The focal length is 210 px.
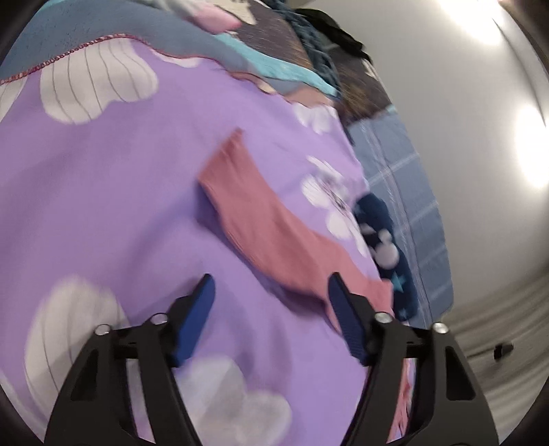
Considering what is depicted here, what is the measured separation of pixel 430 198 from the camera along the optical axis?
0.96 m

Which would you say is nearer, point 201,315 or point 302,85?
point 201,315

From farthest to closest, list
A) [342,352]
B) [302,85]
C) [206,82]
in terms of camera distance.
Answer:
[302,85] > [342,352] > [206,82]

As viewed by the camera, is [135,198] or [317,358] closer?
[135,198]

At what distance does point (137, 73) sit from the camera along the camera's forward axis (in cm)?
8.9

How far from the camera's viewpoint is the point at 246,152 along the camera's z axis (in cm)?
18.0

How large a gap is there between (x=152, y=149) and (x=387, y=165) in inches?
40.59

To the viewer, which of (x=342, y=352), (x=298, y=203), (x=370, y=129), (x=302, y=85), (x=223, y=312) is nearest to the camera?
(x=223, y=312)

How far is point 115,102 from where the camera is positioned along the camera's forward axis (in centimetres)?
7.9

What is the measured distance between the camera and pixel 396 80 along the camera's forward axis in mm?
910

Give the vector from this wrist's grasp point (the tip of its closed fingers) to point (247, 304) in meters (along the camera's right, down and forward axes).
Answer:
(-0.016, 0.019, 0.000)

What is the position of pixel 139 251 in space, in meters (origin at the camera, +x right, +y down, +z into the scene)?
(-0.064, 0.014, 0.087)

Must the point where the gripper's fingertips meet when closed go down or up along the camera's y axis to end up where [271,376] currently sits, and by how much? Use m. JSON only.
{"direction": "down", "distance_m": 0.071}

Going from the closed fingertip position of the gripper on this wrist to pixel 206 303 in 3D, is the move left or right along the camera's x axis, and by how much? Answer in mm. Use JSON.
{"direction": "left", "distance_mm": 33}

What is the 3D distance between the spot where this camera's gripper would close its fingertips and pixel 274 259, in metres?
0.04

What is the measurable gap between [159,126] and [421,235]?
1270mm

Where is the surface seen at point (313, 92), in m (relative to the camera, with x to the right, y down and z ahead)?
(0.099, -0.317, 0.440)

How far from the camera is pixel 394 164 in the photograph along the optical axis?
0.91m

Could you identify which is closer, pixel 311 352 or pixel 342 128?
pixel 311 352

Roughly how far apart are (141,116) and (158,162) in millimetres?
32

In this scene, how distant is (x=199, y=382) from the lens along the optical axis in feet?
0.28

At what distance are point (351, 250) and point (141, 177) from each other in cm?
30.7

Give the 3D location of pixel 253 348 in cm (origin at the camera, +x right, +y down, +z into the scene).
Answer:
(-1.3, 8.2, 12.1)

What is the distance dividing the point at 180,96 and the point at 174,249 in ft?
0.36

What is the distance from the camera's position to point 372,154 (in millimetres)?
859

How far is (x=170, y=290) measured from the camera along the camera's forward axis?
9.6 centimetres

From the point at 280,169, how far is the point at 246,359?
202mm
